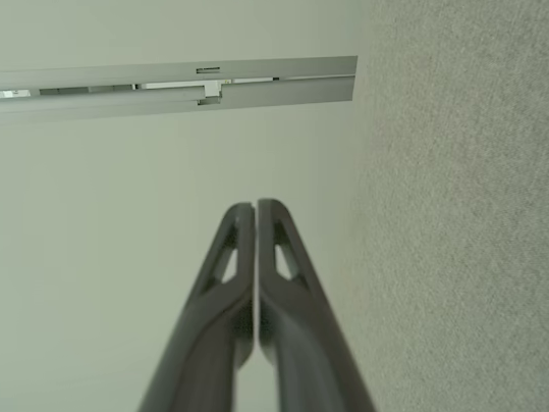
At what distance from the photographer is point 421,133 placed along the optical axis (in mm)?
279

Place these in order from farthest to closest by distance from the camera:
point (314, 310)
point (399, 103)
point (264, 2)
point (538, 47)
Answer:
point (264, 2)
point (399, 103)
point (538, 47)
point (314, 310)

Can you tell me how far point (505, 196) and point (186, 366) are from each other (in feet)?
0.582

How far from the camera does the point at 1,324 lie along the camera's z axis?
980mm

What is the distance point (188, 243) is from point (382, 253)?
61.7 cm

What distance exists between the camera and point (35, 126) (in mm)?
750

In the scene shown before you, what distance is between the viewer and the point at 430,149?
27.0cm

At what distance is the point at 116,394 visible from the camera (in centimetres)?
115.0

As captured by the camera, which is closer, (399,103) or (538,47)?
(538,47)

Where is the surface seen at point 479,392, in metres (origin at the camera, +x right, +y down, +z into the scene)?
(0.092, 0.084, 0.240)

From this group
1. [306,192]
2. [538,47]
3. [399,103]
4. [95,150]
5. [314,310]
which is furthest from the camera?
[306,192]

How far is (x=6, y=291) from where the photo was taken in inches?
36.64

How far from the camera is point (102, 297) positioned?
0.974 metres

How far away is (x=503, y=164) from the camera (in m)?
0.208

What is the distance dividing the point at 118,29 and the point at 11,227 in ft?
1.350

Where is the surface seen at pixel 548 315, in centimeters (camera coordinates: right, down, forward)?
(9.8, 3.9, 19.0)

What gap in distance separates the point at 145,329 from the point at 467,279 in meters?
0.903

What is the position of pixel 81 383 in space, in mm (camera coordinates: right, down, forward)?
(-430, 397, 1117)

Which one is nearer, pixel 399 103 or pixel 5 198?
pixel 399 103

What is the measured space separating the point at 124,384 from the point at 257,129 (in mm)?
694

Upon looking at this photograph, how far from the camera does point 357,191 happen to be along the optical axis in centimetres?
40.9
